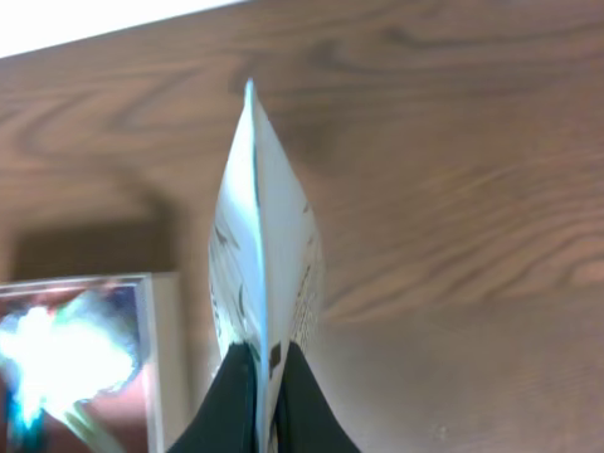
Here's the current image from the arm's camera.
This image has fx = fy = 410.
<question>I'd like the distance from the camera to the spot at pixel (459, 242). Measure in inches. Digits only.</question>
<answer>16.2</answer>
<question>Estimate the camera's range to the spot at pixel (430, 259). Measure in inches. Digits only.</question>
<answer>16.1</answer>
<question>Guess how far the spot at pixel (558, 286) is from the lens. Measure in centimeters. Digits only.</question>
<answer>40.7</answer>
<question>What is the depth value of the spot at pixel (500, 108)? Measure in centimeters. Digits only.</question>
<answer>42.0</answer>
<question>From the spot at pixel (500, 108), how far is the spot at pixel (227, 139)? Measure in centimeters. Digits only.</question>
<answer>27.4</answer>
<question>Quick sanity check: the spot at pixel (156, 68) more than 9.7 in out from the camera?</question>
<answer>Yes</answer>
